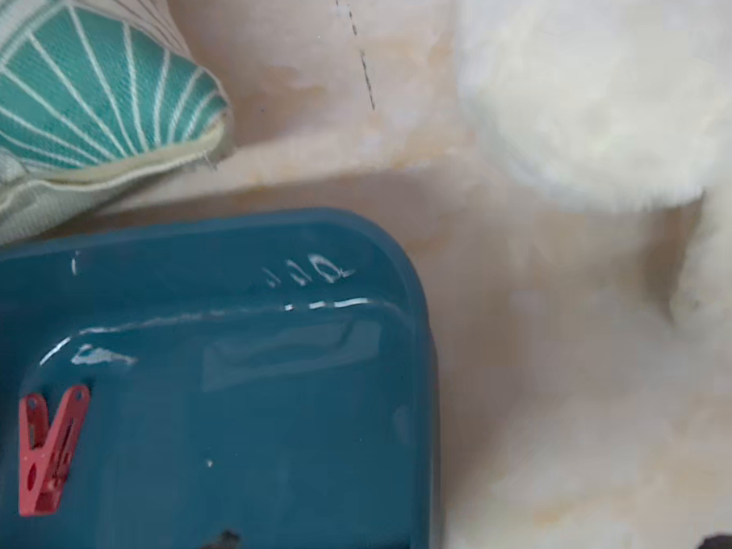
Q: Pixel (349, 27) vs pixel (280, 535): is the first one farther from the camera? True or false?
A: True.
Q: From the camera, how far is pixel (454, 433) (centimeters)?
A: About 23.5 centimeters.
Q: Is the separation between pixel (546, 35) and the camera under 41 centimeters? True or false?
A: True.
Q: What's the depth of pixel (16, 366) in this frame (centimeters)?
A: About 31.5 centimeters.
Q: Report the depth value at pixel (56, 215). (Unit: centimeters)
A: About 27.9 centimeters.
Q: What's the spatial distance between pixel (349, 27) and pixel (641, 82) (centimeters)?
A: About 22.3 centimeters.
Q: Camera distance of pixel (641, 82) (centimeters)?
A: About 15.9 centimeters.
